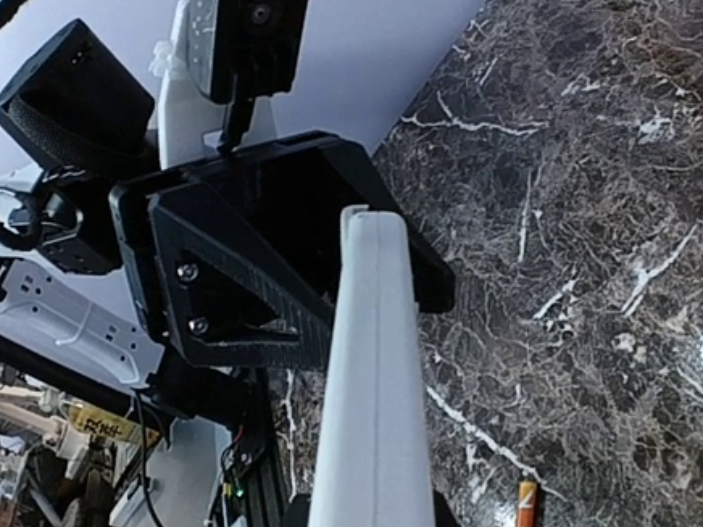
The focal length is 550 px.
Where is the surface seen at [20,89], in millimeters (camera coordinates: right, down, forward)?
(-146, -74, 205)

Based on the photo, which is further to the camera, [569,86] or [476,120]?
[476,120]

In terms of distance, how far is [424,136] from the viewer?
0.63 meters

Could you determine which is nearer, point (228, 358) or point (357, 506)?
point (357, 506)

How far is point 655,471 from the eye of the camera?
245mm

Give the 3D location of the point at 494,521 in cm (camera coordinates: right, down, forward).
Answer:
(8.8, 16.3, 31.5)

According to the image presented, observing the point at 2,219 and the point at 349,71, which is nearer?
the point at 2,219

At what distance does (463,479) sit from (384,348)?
29.8 cm

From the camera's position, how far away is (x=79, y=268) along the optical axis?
1.029ft

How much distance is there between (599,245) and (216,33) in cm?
28.7

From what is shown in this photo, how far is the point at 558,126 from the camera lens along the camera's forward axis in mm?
438

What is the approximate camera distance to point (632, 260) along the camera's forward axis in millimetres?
319

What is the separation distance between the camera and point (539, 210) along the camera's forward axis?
0.41m

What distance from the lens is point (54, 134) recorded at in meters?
0.22

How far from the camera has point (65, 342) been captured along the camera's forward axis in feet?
1.71

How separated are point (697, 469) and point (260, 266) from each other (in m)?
0.23

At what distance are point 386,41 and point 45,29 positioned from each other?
455mm
